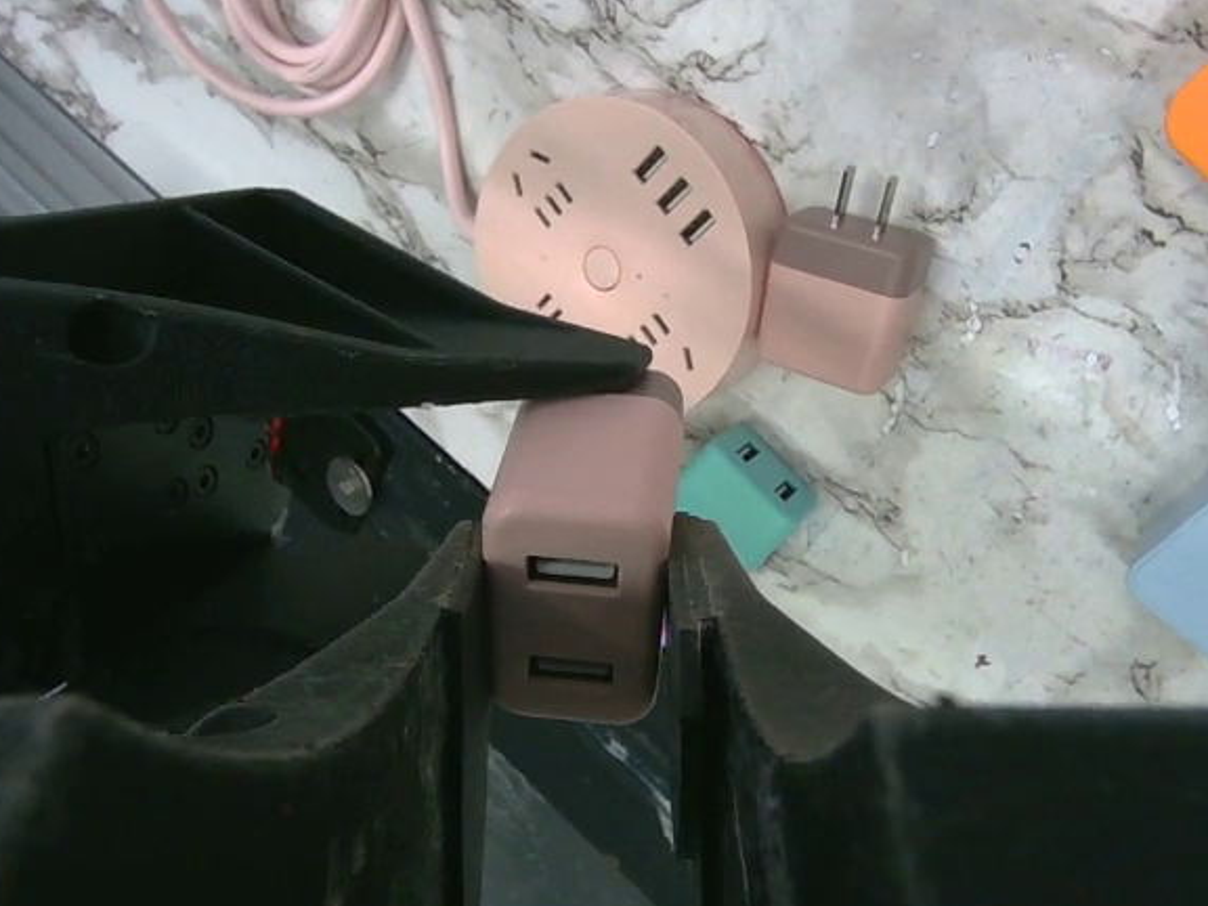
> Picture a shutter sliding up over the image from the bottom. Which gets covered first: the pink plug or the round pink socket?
the pink plug
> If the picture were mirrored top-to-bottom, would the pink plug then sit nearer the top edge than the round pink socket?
yes
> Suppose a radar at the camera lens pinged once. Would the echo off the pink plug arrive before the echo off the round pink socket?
yes
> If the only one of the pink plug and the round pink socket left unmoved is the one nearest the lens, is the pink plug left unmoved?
yes
